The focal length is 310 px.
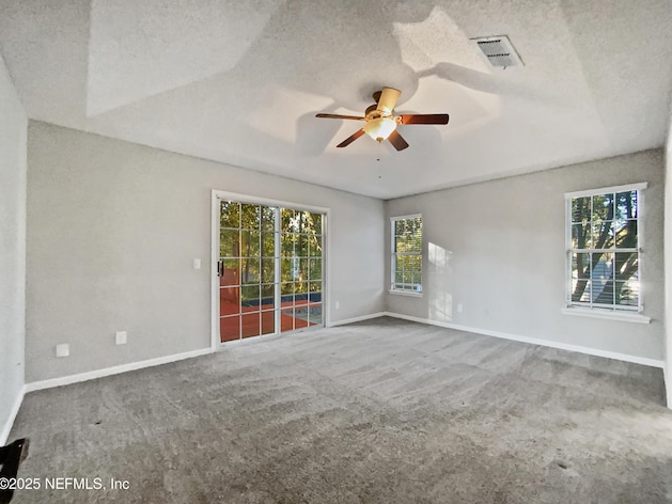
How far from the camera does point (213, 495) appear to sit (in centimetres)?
170

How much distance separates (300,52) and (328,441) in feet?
8.92

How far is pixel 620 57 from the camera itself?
6.67 feet

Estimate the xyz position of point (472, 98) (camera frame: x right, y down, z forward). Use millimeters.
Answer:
(1199, -1343, 2681)

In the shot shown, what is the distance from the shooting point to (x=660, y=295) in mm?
3624

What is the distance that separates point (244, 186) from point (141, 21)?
9.31 ft

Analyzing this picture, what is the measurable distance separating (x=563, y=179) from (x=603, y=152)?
61 cm

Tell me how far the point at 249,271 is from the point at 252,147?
1832 mm

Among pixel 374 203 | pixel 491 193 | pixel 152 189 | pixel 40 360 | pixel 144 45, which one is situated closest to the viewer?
pixel 144 45

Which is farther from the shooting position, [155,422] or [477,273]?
[477,273]

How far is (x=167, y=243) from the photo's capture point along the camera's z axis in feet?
12.8

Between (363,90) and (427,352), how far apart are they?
10.8 ft

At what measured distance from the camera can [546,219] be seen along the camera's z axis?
4512 millimetres

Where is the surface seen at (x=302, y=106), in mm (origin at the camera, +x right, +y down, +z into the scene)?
(-303, -1346, 2840)

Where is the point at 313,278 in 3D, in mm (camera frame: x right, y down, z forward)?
(-401, 471, 5572)

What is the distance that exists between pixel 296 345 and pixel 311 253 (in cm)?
170

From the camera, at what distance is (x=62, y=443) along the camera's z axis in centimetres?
218

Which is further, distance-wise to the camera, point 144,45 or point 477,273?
point 477,273

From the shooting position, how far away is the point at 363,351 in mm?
4205

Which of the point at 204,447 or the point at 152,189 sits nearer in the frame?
the point at 204,447

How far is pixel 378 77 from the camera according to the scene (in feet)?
7.78

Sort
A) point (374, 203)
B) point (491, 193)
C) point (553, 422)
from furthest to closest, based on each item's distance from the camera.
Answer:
point (374, 203), point (491, 193), point (553, 422)

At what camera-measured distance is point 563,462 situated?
1976mm
